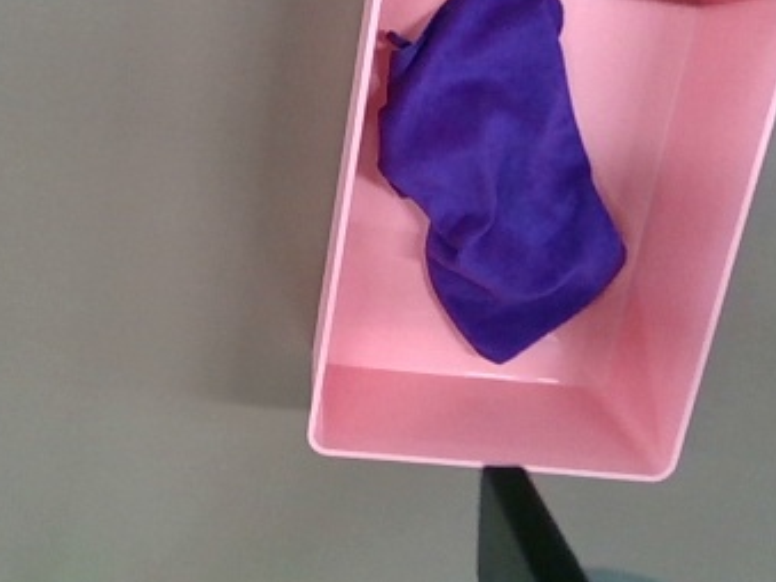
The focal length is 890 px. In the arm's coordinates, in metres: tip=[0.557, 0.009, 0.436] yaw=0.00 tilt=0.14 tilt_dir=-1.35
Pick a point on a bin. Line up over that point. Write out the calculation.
Bin: at (339, 227)
Where the gripper would land: (243, 87)
Gap right in the picture ≈ 0.056 m
Gap up in the picture ≈ -0.074 m
Picture right, in the arm's axes = (cos(yaw), sin(yaw)) = (cos(0.00), sin(0.00)) = (1.000, 0.000)
Picture up, in the arm's axes = (-sin(yaw), cos(yaw)) = (0.000, 1.000)
Move = gap right × picture right + gap up × picture up = 0.056 × (1.000, 0.000) + (-0.074) × (0.000, 1.000) = (0.056, -0.074) m
Target = tip + move = (0.557, 0.009) + (0.056, -0.074) = (0.613, -0.065) m
Length of the move = √(0.056² + (-0.074)²) = 0.093 m
Lined up before moving (within 0.02 m)? 0.093 ≥ 0.02, so no
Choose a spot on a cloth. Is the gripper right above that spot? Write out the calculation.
Cloth: at (497, 172)
Where the gripper would land: (243, 87)
Gap right in the picture ≈ 0.166 m
Gap up in the picture ≈ -0.056 m
Picture right, in the arm's axes = (cos(yaw), sin(yaw)) = (cos(0.00), sin(0.00)) = (1.000, 0.000)
Picture up, in the arm's axes = (-sin(yaw), cos(yaw)) = (0.000, 1.000)
Move = gap right × picture right + gap up × picture up = 0.166 × (1.000, 0.000) + (-0.056) × (0.000, 1.000) = (0.166, -0.056) m
Target = tip + move = (0.557, 0.009) + (0.166, -0.056) = (0.723, -0.047) m
Length of the move = √(0.166² + (-0.056)²) = 0.175 m
Lined up (within 0.02 m)? 0.175 ≥ 0.02, so no
